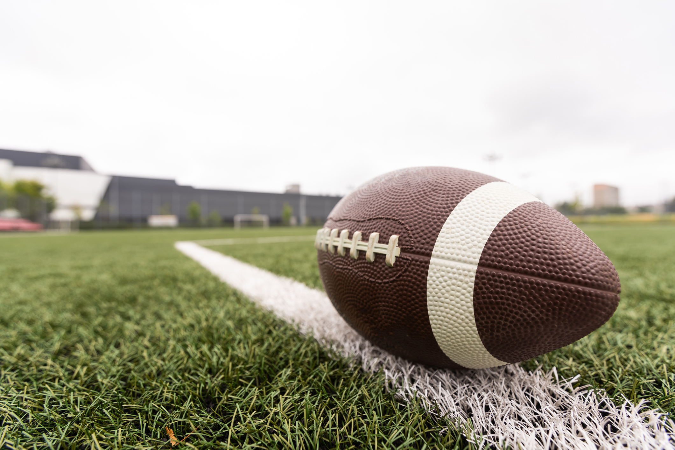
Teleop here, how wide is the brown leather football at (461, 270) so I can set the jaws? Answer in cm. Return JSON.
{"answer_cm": 13.8}
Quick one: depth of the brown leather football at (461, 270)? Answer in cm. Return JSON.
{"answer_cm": 24.2}
